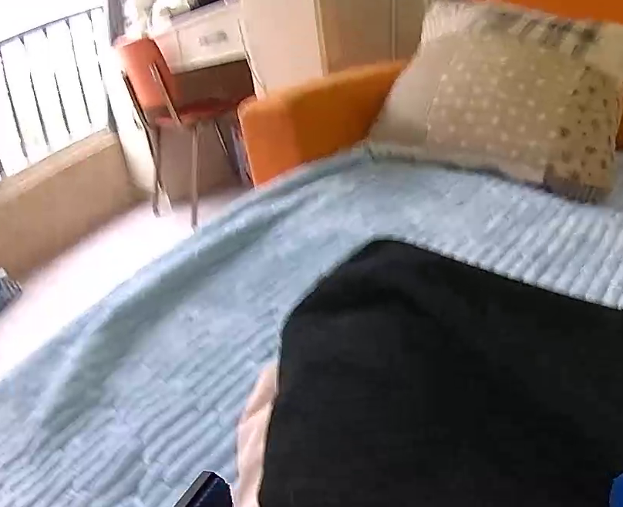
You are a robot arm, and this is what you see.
which one closer to camera, pixel (x=354, y=449) or pixel (x=76, y=28)? Reply in plain English.
Pixel (x=354, y=449) is nearer.
which one closer to camera, pixel (x=464, y=171) or pixel (x=9, y=326)? Reply in plain English.
Pixel (x=464, y=171) is nearer.
which one closer to camera, pixel (x=97, y=185) or pixel (x=299, y=199)? Reply in plain English.
Pixel (x=299, y=199) is nearer.
What is the depth value of pixel (x=139, y=474)? Reply in plain English.
13in, roughly.
What is the true 3D distance from pixel (x=97, y=185) to pixel (x=354, y=449)? Reply in plain English.
Close to 88in.
How much distance lies between pixel (x=9, y=326) and pixel (x=464, y=171), point to point? Reply in plain English.
That's roughly 64in.
How far is pixel (x=299, y=199) to pixel (x=76, y=28)? Reply in plain English.
Around 81in.
